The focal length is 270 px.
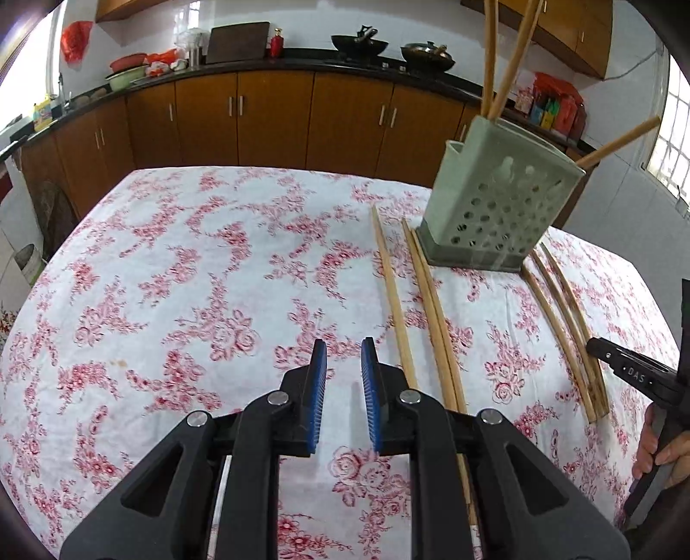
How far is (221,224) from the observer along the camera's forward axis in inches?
9.38

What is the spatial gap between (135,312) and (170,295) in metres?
0.034

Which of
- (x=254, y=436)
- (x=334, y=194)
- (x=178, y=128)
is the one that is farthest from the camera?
(x=178, y=128)

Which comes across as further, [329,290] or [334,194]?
[334,194]

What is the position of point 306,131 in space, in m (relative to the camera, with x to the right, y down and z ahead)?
(-0.188, -0.745, 1.180)

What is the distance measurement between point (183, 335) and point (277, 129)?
1.304 m

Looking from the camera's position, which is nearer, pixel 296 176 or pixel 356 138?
pixel 296 176

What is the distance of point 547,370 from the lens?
173 mm

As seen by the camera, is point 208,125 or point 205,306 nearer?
point 205,306

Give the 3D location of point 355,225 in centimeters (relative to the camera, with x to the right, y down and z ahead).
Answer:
(1.2, -5.5, 26.3)

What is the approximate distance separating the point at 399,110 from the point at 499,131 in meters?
1.206

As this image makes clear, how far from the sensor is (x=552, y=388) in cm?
16.1

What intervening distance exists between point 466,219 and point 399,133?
3.967ft

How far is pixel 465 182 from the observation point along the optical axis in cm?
17.9

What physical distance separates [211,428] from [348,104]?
134.6cm

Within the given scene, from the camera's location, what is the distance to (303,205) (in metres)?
0.272

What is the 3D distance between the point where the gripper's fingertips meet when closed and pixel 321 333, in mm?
48

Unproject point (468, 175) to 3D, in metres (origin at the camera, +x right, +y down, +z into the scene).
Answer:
(0.094, -0.079, 0.174)

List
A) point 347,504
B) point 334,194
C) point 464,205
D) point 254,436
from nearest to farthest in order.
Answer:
1. point 254,436
2. point 347,504
3. point 464,205
4. point 334,194

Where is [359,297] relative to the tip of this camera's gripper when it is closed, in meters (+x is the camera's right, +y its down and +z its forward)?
(0.012, -0.021, 0.072)

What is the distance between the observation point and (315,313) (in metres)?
0.187

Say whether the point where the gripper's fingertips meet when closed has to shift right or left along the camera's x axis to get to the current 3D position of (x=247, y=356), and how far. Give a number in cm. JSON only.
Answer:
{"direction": "left", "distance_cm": 6.1}

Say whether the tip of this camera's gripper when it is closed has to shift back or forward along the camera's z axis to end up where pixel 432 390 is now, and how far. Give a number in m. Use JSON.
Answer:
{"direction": "forward", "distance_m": 0.027}

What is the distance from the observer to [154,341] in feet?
0.477

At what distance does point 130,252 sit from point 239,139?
4.159 feet

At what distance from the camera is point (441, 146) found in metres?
1.218

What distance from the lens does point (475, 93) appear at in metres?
1.374
